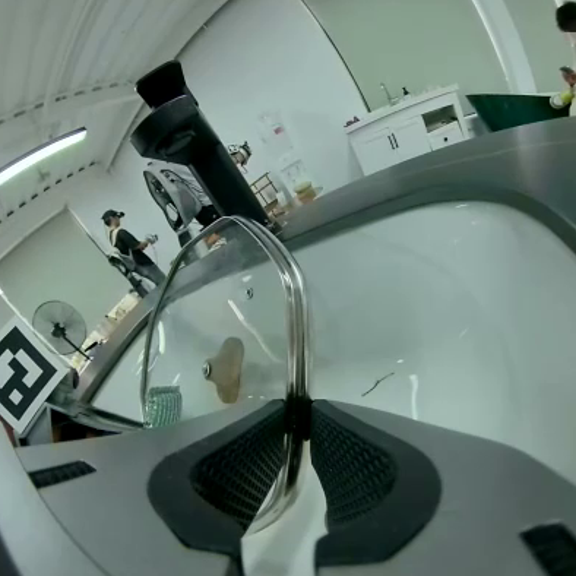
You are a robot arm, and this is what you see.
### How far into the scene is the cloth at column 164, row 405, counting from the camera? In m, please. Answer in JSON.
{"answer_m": 0.188}

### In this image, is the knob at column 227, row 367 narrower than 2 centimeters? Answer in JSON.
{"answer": false}

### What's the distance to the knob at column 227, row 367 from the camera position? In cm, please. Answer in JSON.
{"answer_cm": 21.9}

